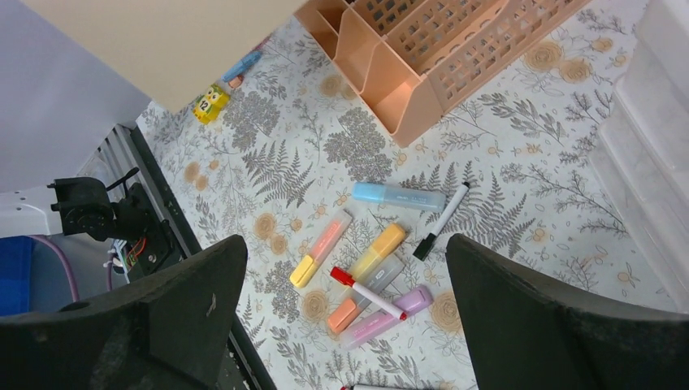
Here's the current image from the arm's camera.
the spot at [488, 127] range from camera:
41.6 centimetres
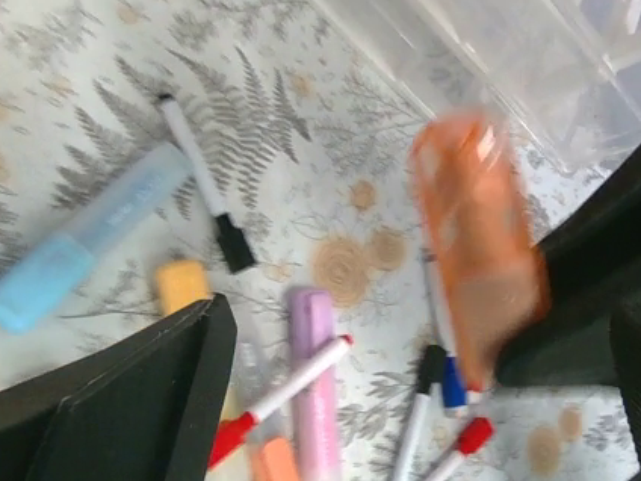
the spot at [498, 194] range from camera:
13.4 centimetres
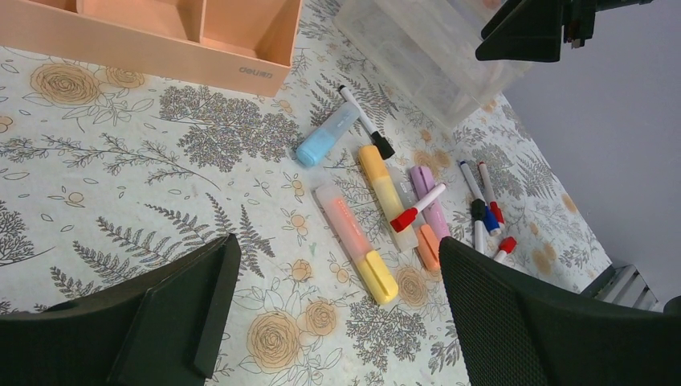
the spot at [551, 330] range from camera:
6.9 centimetres
